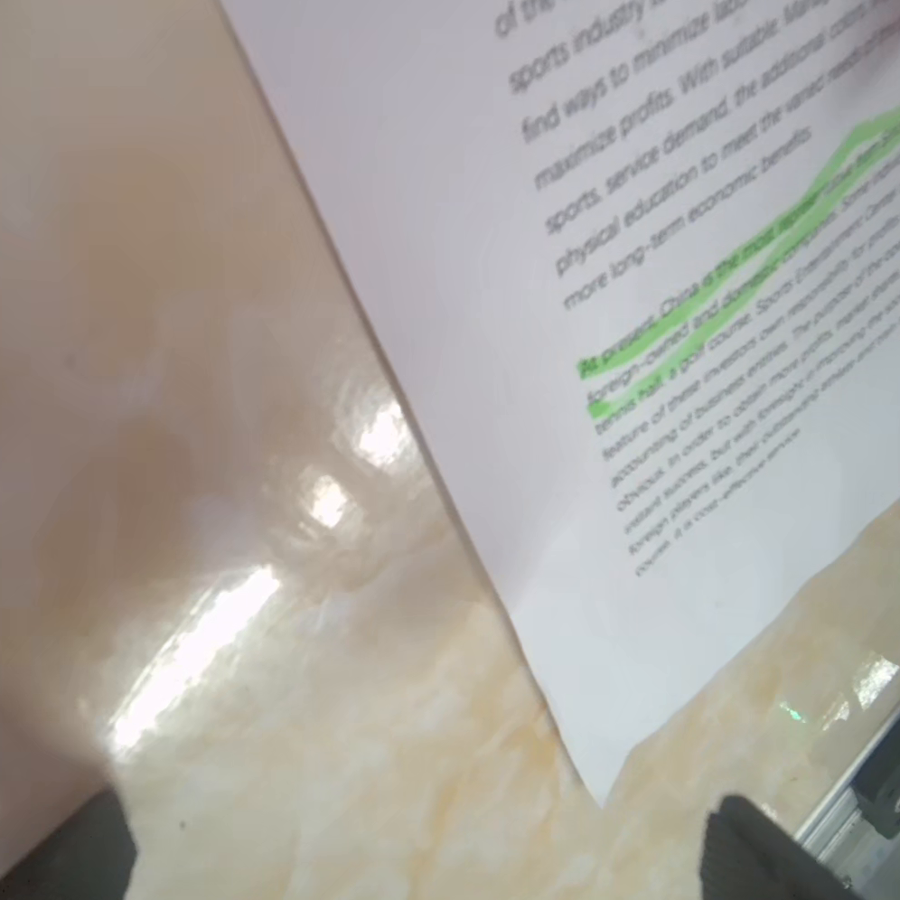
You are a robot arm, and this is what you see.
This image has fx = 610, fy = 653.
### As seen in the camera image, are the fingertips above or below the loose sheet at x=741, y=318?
Below

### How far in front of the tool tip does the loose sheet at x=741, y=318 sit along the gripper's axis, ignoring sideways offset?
64mm

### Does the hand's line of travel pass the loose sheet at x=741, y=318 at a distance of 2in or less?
Nope

